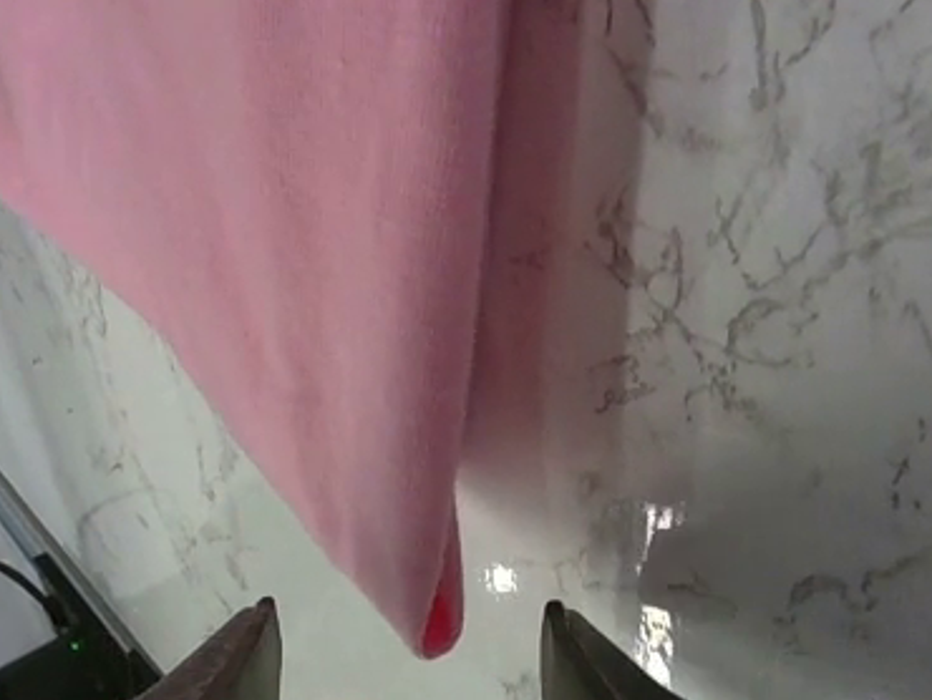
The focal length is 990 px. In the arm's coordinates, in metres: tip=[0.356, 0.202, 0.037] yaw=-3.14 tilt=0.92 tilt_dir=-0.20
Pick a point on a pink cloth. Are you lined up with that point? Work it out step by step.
Pink cloth: at (114, 31)
Going straight down, the gripper lands at: (543, 550)
Gap right in the picture: about -0.111 m
Gap up in the picture: about 0.059 m
Picture right, in the arm's axes = (cos(yaw), sin(yaw)) = (cos(-3.14), sin(-3.14)) = (-1.000, -0.002)
Picture up, in the arm's axes = (-sin(yaw), cos(yaw)) = (0.002, -1.000)
Move = gap right * picture right + gap up * picture up = -0.111 * (-1.000, -0.002) + 0.059 * (0.002, -1.000) = (0.111, -0.059) m
New position = tip + move = (0.356, 0.202) + (0.111, -0.059) = (0.467, 0.143) m
Distance to move = sqrt(0.111^2 + (-0.059)^2) = 0.126 m
Lined up (within 0.02 m)? 0.126 >= 0.02, so no
